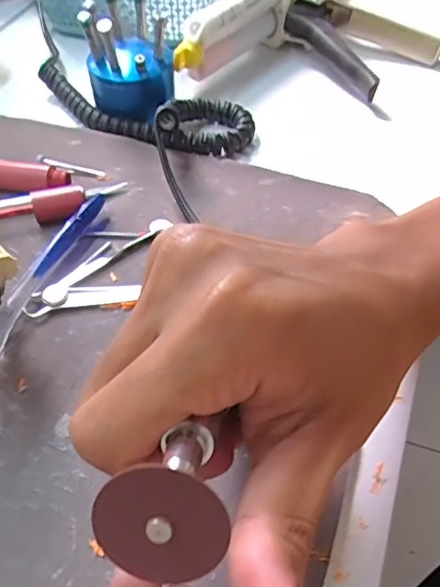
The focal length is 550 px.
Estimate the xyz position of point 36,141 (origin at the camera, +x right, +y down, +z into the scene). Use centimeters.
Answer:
(-12.6, -10.2, 38.9)

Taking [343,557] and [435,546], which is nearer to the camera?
[343,557]

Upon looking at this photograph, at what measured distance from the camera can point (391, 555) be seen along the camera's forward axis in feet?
2.993

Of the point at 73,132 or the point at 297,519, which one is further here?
the point at 73,132

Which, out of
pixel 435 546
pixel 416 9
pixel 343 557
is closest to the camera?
pixel 343 557

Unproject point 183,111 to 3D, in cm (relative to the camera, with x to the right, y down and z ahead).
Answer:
(-2.5, -12.2, 39.3)

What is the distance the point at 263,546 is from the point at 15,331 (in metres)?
0.205

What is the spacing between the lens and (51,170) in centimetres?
34.0

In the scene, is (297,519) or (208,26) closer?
(297,519)

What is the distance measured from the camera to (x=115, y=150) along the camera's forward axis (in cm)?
38.1

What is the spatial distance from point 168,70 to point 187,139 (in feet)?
0.185

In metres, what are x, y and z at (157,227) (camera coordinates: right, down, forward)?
(-0.037, -0.037, 0.326)

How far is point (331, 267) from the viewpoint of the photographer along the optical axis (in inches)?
6.57

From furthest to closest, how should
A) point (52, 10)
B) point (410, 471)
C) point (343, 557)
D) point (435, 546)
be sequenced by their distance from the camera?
1. point (410, 471)
2. point (435, 546)
3. point (52, 10)
4. point (343, 557)

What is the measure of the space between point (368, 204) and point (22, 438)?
240 mm

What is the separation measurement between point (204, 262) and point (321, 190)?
0.232 meters

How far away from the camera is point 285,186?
35.6 cm

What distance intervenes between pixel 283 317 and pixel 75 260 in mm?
206

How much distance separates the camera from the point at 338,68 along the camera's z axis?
0.436 metres

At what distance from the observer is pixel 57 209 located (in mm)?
321

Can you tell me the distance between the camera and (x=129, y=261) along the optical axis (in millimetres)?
312

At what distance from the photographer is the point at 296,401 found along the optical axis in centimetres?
13.6

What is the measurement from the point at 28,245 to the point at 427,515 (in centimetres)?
92.5
